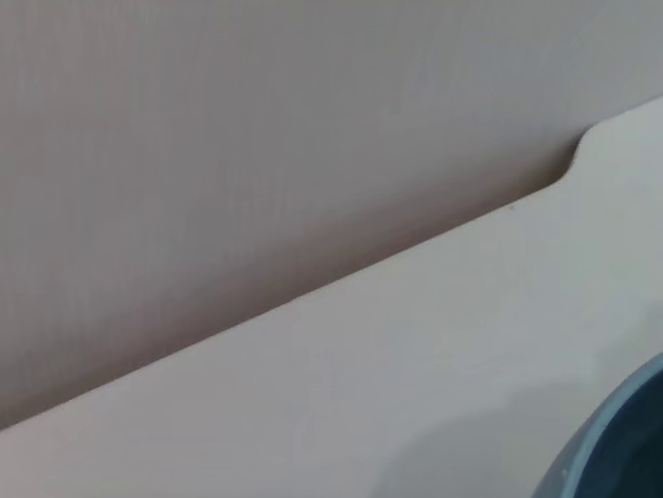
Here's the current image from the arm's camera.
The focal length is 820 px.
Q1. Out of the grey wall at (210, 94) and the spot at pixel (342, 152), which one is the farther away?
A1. The spot at pixel (342, 152) is deeper.

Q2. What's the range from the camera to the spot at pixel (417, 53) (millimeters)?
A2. I'd estimate 316 mm.

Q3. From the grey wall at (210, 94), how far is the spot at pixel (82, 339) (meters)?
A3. Somewhere around 0.114 m.

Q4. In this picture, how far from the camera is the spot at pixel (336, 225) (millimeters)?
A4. 363 mm or so.

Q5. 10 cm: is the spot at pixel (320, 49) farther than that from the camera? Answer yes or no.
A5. yes

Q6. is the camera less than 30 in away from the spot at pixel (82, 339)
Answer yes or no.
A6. yes

